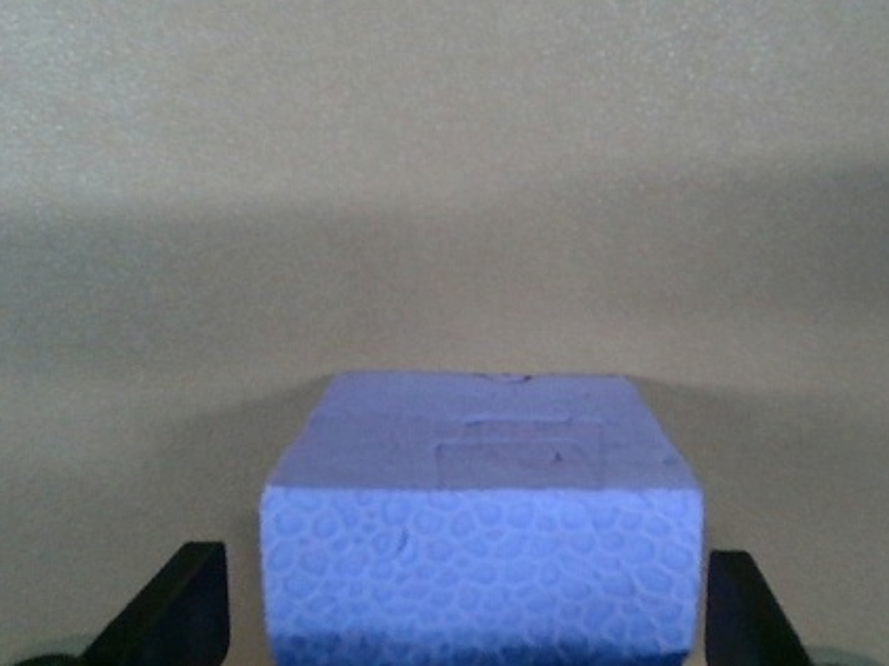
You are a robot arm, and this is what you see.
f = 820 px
Input: what's the in-plane offset to the small purple-blue matte foam cube at column 481, row 559 from the tool tip's line
A rough figure will do.
Output: 1 cm right and 3 cm up
Input: Estimate depth: the small purple-blue matte foam cube at column 481, row 559. A rough figure will do.
Output: 11 cm
